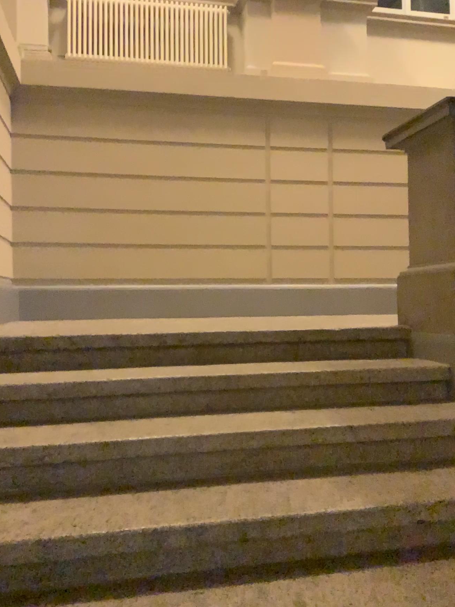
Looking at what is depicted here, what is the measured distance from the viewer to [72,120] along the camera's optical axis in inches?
186

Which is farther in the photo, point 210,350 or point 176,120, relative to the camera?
point 176,120

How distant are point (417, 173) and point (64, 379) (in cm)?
182

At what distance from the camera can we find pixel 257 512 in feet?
5.22

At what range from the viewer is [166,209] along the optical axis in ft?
16.1

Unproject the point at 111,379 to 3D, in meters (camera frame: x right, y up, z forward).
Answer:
(-0.45, -0.29, 2.15)

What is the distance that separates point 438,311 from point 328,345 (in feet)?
1.69

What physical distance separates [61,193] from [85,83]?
97cm

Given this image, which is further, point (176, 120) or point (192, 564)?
point (176, 120)

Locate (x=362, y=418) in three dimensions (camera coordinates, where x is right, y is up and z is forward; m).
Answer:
(0.48, -0.41, 2.00)

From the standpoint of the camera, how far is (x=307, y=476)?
1.91 metres

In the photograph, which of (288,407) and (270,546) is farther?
(288,407)

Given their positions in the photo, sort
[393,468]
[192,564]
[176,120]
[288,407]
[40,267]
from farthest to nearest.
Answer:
[176,120] → [40,267] → [288,407] → [393,468] → [192,564]

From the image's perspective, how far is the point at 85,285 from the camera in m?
4.70

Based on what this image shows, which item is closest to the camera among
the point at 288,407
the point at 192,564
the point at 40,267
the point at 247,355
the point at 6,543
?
the point at 6,543

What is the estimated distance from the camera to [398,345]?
267 cm

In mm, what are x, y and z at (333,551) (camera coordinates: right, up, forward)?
(302, -708, 1617)

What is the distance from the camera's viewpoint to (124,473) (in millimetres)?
1828

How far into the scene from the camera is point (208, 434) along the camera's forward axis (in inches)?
74.4

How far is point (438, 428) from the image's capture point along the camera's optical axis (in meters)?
2.06

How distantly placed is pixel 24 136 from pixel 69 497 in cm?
369

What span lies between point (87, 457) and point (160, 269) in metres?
3.19

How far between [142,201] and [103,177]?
0.38 metres
